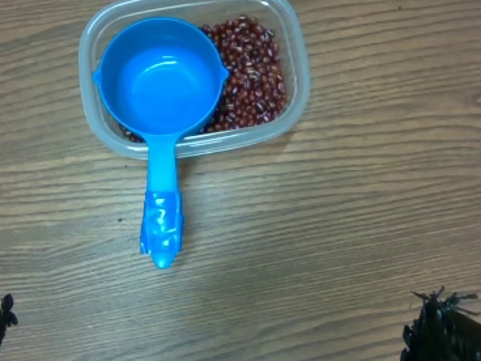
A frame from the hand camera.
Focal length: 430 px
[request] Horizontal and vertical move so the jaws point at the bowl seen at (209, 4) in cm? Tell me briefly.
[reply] Adjust 0.3 cm to the left and 5.0 cm up.
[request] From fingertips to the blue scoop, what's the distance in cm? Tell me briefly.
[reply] Around 26.6 cm, I'd say.
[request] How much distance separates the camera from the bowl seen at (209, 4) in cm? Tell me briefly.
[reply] About 31.3 cm from the camera.
